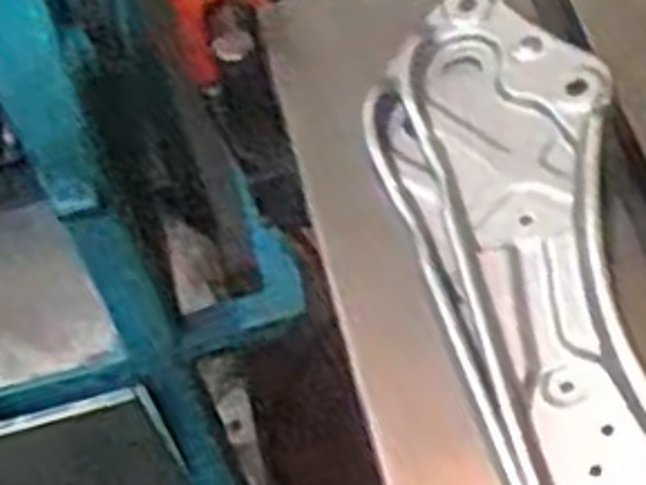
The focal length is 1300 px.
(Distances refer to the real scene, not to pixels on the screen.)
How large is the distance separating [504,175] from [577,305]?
0.339 feet

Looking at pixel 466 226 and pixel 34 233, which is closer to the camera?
pixel 466 226

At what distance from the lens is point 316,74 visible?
2.988ft

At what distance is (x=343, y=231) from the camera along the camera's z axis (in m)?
0.971

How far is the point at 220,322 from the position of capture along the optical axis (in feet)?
3.443

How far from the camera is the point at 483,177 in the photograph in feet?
2.365

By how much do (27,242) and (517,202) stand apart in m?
0.559

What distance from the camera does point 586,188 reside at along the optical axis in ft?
2.215

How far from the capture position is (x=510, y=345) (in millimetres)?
653

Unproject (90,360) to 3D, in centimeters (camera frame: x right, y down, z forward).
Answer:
(-18.0, 9.3, 104.2)

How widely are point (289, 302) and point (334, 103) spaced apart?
0.629ft

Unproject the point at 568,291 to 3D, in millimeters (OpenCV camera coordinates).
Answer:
(123, 24, 644)

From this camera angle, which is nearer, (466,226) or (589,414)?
(589,414)

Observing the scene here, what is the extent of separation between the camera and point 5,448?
1036 mm

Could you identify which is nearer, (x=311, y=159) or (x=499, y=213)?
(x=499, y=213)

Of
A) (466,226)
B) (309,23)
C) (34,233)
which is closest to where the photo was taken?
(466,226)

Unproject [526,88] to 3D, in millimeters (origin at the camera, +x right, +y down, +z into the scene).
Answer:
(116, -88, 743)

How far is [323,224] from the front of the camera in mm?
972

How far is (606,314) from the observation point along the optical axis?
2.075ft

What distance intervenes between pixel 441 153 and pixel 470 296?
0.274ft

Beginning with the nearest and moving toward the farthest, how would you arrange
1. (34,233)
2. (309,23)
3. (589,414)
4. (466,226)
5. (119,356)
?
(589,414) → (466,226) → (309,23) → (119,356) → (34,233)

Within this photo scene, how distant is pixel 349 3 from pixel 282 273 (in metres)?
0.244

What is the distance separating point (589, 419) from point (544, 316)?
63 millimetres
